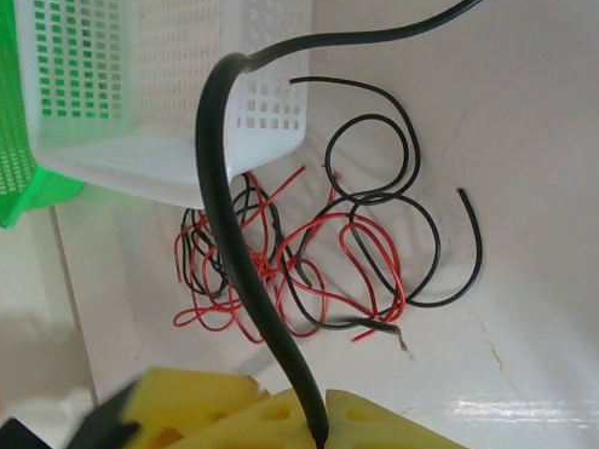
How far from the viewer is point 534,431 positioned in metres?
0.27

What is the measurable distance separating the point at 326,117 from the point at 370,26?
6.9 centimetres

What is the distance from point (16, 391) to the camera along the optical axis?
0.74 m

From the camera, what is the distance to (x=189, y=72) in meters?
0.46

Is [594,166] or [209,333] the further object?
[209,333]

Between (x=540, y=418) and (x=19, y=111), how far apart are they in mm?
789

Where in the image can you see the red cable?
(380, 245)

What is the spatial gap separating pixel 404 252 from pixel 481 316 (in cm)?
6.4

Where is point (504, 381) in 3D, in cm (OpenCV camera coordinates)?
(12.2, 9.4, 27.5)

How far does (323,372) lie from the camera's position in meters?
0.38

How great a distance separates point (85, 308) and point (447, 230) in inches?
24.71

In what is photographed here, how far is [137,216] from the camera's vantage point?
22.73 inches

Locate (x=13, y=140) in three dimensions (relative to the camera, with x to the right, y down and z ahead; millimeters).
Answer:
(-423, -123, 718)

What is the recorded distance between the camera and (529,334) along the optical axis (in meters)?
0.26

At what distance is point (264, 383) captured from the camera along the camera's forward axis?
439 mm

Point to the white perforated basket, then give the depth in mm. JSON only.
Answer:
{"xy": [171, 63], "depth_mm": 475}

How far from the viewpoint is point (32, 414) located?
0.74 meters

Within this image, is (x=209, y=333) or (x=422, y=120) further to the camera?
(x=209, y=333)

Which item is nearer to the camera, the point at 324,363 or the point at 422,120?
the point at 422,120
